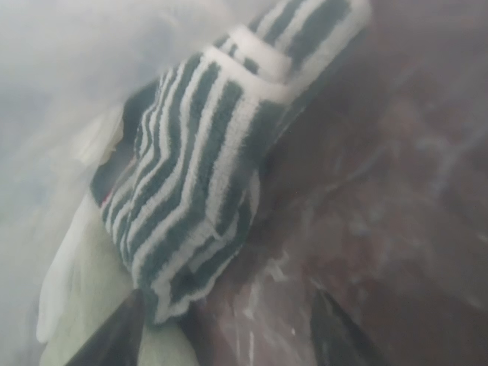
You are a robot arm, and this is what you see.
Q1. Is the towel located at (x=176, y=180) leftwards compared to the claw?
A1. Yes

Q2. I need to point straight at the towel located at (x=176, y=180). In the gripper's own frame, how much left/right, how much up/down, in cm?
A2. left 2.5 and up 2.5

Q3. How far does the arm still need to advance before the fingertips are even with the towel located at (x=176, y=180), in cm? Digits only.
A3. 3.9

